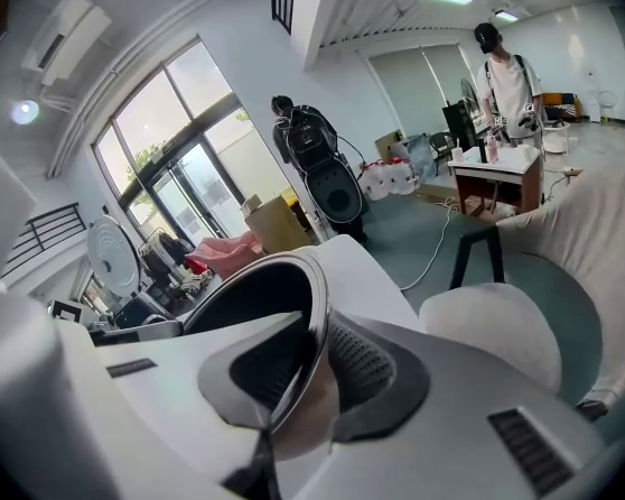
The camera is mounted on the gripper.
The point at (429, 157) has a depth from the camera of 2.307 meters.
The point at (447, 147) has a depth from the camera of 2.251 meters.
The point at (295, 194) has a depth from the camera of 2.915 meters.
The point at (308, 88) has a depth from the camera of 2.015 meters.
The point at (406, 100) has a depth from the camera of 2.241 meters.
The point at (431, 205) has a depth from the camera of 1.596 meters.
